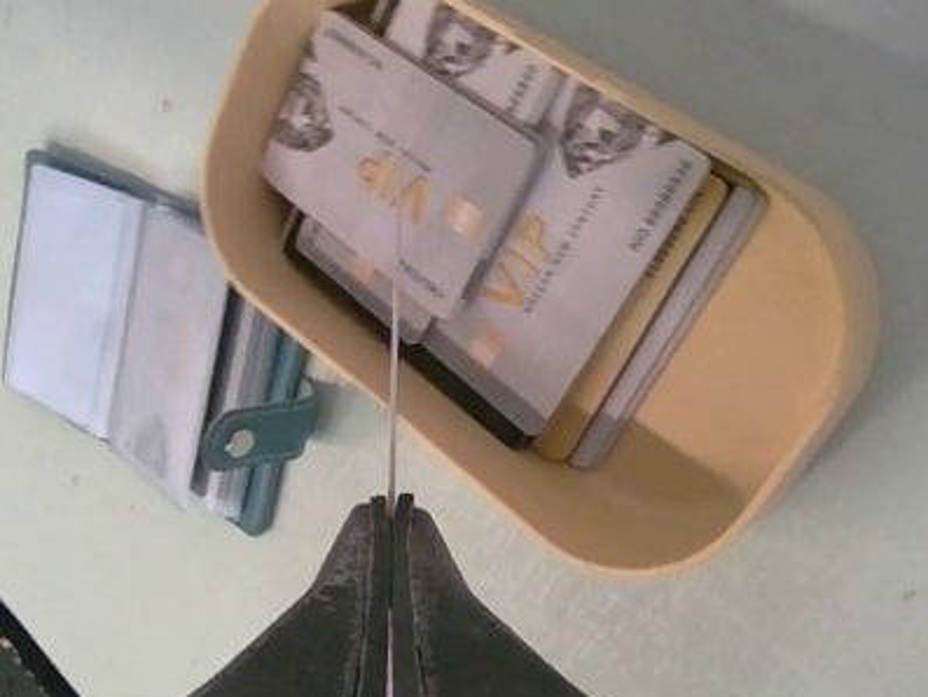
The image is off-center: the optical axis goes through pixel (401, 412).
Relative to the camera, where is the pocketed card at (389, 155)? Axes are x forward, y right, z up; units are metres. (0.285, -0.003, 0.072)
